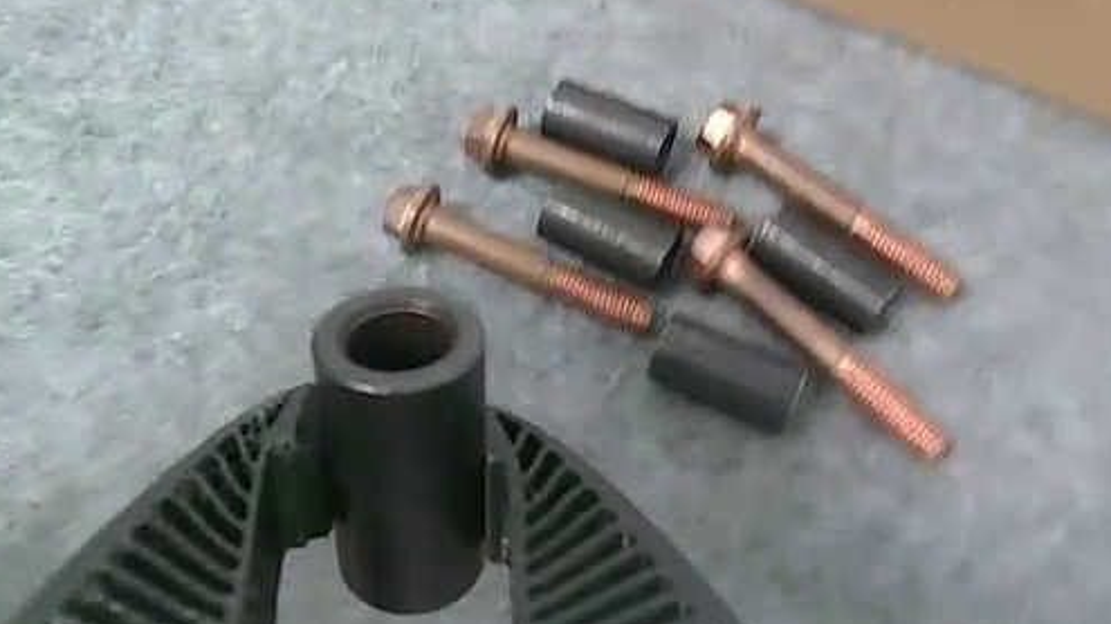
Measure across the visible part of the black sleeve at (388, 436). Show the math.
Actual size ≈ 4.2 cm
Opposite edges: (388, 288), (388, 611)
Size in pixels = 611 − 288 = 323 px
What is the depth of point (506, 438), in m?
0.124
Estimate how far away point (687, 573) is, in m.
0.097
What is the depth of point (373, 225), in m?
0.281
